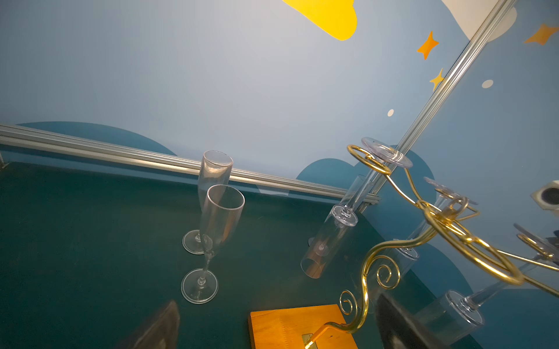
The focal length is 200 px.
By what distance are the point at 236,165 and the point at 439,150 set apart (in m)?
0.744

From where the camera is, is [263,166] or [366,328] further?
[263,166]

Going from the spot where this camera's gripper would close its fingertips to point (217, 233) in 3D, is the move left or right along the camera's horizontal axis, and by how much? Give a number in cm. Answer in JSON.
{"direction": "left", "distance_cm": 8.0}

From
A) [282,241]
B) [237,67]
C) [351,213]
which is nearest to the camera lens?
[351,213]

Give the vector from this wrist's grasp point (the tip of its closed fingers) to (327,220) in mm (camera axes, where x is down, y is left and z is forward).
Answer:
(-9, -89, 236)

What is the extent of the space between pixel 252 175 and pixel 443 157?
27.37 inches

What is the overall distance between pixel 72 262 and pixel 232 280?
27.1cm

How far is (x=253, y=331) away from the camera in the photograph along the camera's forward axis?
331mm

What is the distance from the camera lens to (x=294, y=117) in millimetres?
598

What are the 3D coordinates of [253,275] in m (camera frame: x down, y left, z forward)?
(0.172, 0.049, 0.442)

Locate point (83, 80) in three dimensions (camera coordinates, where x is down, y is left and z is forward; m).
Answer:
(-0.217, 0.388, 0.399)

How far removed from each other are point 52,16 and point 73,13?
0.032m

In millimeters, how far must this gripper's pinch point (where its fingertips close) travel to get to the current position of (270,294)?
362

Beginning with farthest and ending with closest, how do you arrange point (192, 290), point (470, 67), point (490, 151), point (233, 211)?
point (470, 67), point (490, 151), point (192, 290), point (233, 211)

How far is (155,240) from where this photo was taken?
16.26 inches

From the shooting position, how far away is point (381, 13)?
509 mm

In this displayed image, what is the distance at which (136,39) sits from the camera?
38.8cm

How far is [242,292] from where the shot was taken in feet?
1.322

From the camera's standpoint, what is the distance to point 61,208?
390mm

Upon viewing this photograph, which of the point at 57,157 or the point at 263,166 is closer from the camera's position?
the point at 57,157

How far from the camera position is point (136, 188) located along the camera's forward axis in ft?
1.644

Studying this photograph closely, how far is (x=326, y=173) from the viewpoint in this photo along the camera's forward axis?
79.0 centimetres

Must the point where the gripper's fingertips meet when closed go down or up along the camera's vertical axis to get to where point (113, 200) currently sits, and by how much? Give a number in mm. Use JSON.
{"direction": "up", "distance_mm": 38}

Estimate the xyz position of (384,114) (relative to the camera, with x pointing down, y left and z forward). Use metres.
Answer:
(-0.268, -0.396, 0.709)

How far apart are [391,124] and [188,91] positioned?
707 millimetres

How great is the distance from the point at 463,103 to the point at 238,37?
30.44 inches

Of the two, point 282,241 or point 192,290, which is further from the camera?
point 282,241
